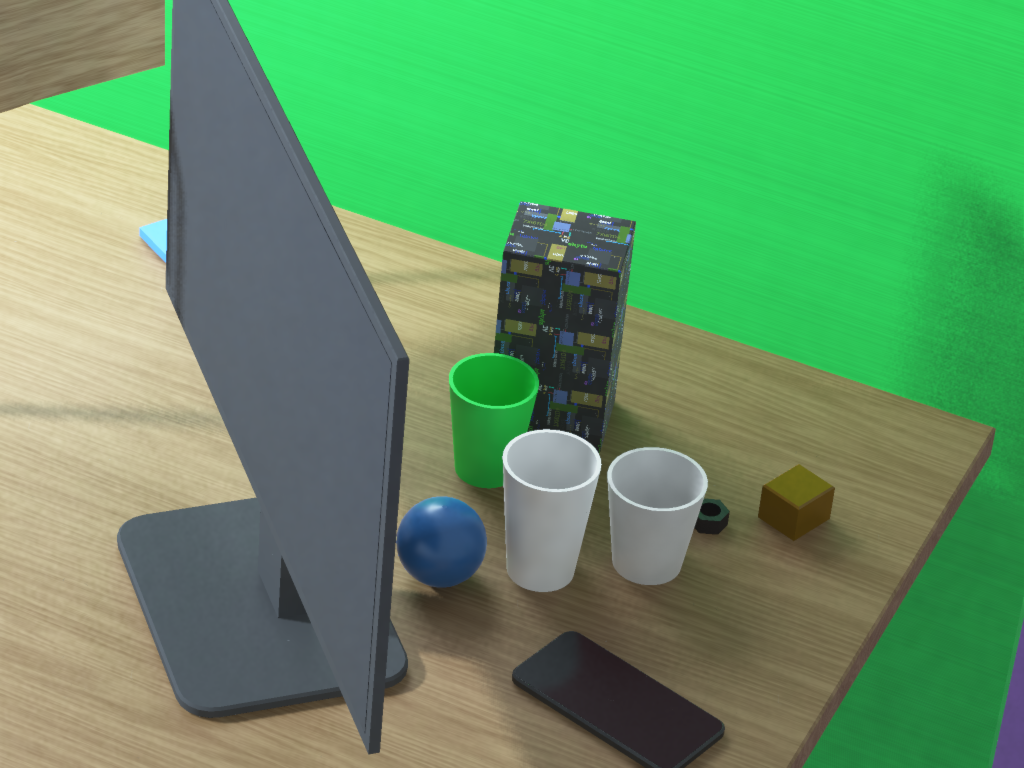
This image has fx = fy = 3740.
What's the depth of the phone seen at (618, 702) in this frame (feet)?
8.7 ft, roughly.
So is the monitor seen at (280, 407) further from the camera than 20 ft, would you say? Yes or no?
no
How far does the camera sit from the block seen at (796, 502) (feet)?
I'd estimate 9.2 ft.
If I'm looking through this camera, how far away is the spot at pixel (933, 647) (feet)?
Maybe 11.1 ft.
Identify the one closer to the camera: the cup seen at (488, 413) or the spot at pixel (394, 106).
The cup seen at (488, 413) is nearer the lens.
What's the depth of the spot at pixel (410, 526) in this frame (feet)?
Looks like 8.9 ft.
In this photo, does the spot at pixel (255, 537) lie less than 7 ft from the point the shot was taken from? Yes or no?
no
